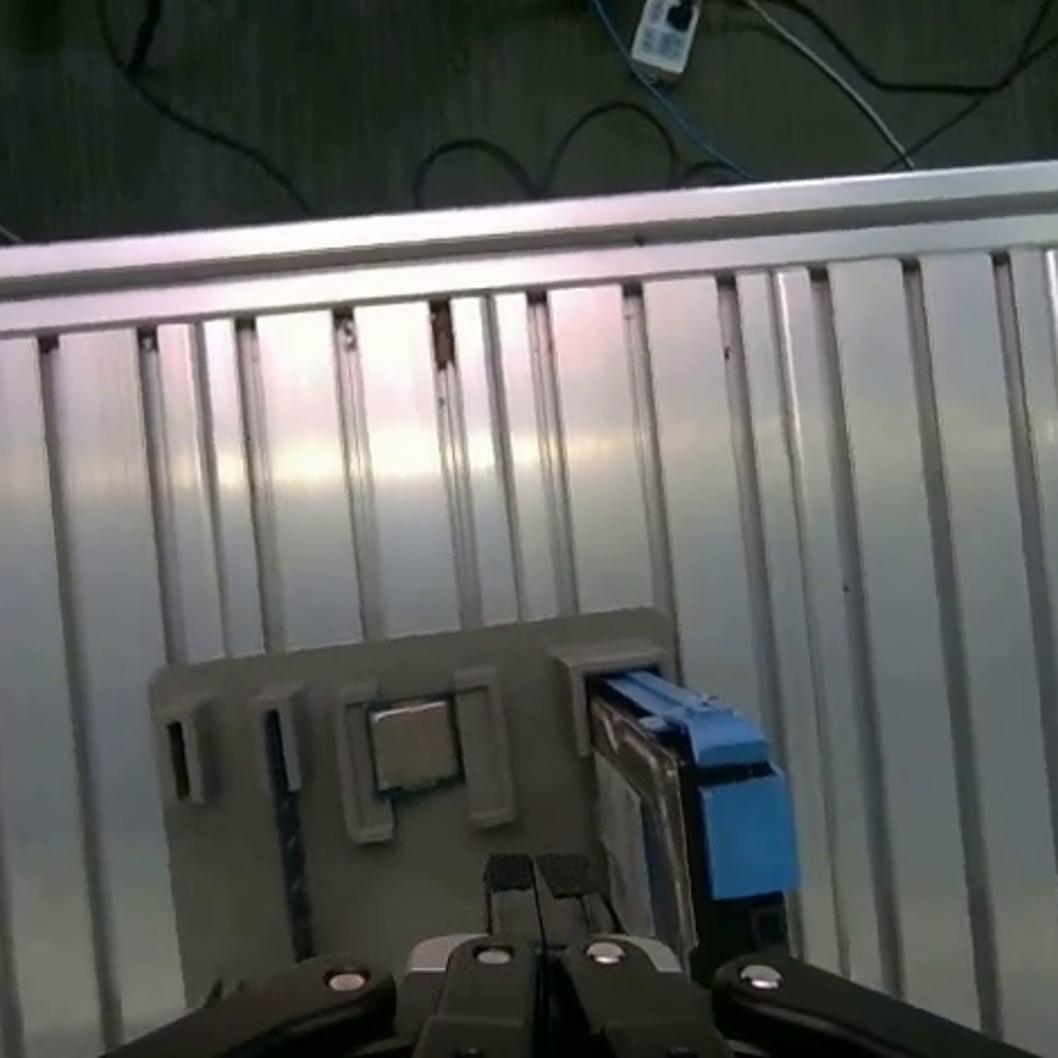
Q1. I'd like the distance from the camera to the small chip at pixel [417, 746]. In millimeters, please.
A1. 345 mm

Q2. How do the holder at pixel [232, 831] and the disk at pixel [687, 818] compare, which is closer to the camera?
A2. The disk

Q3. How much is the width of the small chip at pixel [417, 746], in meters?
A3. 0.031 m

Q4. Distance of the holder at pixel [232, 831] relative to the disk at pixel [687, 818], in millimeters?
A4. 208 mm

